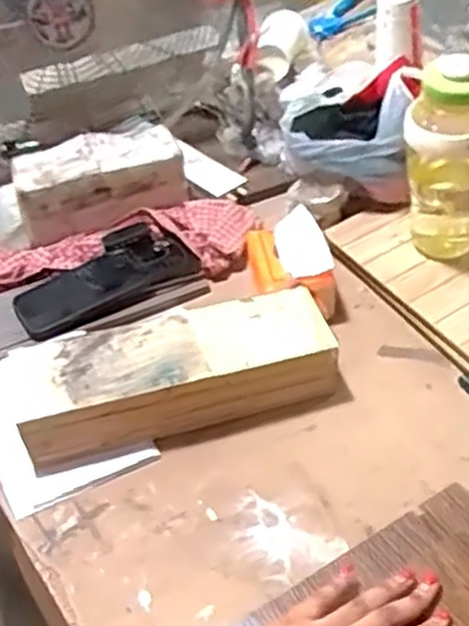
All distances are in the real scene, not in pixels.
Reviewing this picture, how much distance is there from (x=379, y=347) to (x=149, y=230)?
1.237 feet

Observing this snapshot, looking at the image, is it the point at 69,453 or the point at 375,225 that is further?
the point at 375,225

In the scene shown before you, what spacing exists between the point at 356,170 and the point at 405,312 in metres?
0.223

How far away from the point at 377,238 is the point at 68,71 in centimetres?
69.7

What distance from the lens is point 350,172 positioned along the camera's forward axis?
3.458 feet

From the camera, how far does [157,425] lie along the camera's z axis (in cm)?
83.0

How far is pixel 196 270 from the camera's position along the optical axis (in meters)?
1.058

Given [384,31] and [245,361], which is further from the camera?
[384,31]

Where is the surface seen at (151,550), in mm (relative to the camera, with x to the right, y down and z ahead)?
(-81, 230, 748)

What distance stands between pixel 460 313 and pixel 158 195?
466 millimetres

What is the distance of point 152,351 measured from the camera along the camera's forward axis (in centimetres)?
84.9

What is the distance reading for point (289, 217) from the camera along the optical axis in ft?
3.264

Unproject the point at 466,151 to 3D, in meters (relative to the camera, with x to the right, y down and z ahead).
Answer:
(0.260, -0.181, 0.866)

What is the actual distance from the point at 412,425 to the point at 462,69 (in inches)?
15.37

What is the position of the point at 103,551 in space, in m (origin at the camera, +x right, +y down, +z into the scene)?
(-0.125, 0.228, 0.740)

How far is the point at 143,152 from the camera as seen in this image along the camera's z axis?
3.624 feet

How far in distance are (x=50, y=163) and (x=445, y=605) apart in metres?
0.781

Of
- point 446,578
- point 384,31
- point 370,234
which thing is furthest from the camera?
point 384,31

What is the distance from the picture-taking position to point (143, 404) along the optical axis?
809 mm

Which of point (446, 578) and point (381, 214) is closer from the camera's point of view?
point (446, 578)

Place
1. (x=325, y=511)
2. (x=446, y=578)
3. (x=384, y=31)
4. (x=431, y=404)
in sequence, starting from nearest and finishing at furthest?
(x=446, y=578) → (x=325, y=511) → (x=431, y=404) → (x=384, y=31)

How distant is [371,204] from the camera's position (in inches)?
42.43

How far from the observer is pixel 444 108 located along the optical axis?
0.867 metres
